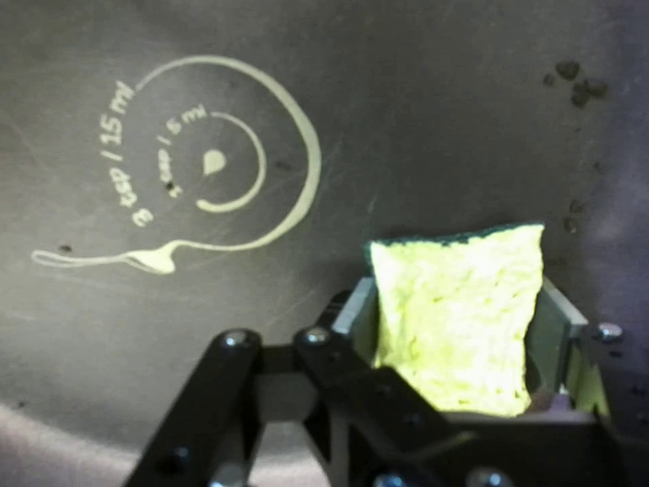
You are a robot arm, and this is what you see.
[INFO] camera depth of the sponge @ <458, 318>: 0.146 m
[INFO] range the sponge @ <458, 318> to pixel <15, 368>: 0.146 m
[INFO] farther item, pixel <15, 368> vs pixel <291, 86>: Pixel <15, 368>
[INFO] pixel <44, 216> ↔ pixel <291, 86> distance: 0.082 m
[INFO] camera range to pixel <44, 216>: 0.150 m
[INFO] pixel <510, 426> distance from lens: 0.089 m
